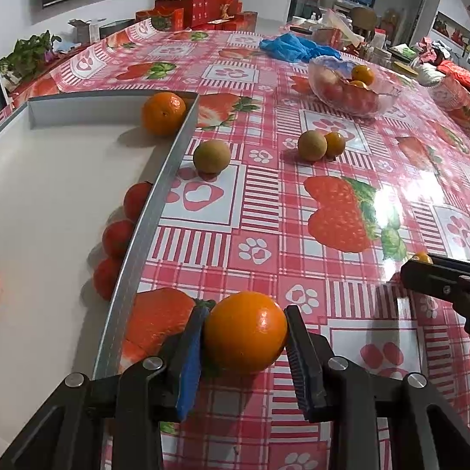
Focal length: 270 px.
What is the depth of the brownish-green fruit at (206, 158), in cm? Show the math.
Actual size ≈ 2.8 cm
Opposite edges: (192, 158), (230, 158)
Size in pixels = 230 − 192 = 38 px
Distance = focal length × actual size / size in pixels = 270 × 2.8 / 38 = 19.9 cm
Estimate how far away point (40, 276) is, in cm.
12.9
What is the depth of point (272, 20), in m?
3.307
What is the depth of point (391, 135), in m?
0.284
